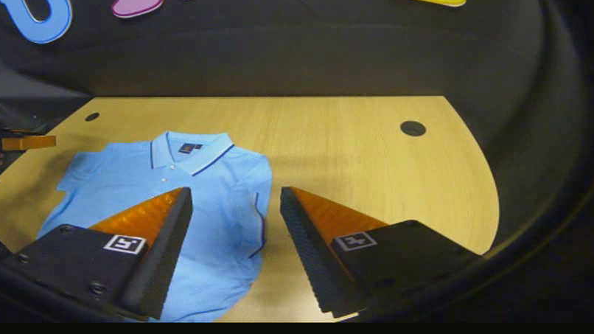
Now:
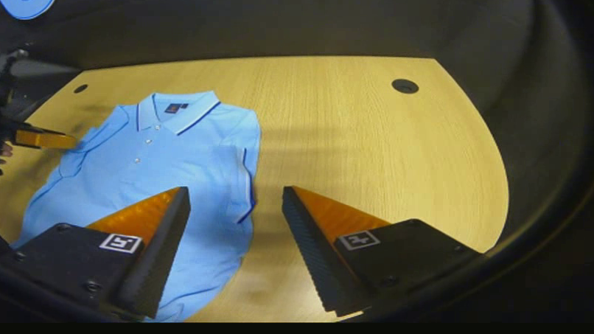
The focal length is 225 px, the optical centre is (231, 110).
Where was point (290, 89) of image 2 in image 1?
[302, 132]
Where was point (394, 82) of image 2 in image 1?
[403, 125]
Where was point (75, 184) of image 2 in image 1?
[89, 212]
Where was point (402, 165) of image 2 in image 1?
[402, 205]
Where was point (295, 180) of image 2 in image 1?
hidden
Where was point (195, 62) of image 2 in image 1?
[209, 98]
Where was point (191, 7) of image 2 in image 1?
[208, 45]
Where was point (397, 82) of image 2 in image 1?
[406, 124]
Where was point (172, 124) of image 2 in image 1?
[187, 164]
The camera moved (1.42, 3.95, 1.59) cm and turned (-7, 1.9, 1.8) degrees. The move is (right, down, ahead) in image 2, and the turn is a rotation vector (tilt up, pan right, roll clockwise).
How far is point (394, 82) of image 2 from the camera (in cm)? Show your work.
Same point in image 1: (403, 125)
Lens distortion: too large to triangulate
Depth ≈ 38.4 cm
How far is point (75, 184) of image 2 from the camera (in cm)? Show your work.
Same point in image 1: (89, 212)
Lens distortion: too large to triangulate
Depth ≈ 30.5 cm
